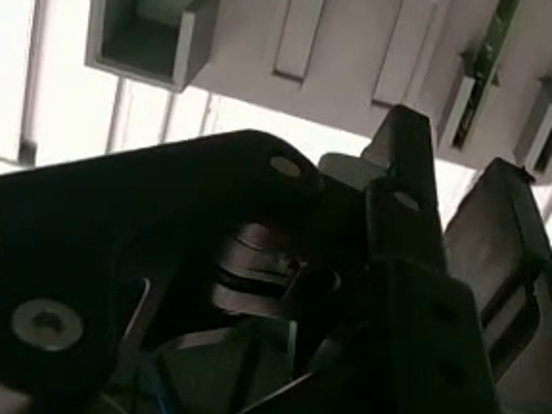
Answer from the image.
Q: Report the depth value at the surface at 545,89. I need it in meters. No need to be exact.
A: Estimated at 0.30 m.
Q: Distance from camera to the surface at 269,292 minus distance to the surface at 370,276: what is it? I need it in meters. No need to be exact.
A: Something like 0.02 m.
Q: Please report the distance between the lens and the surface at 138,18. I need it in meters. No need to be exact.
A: About 0.33 m.
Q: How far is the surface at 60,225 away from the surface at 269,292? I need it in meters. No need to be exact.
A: Best guess: 0.04 m.
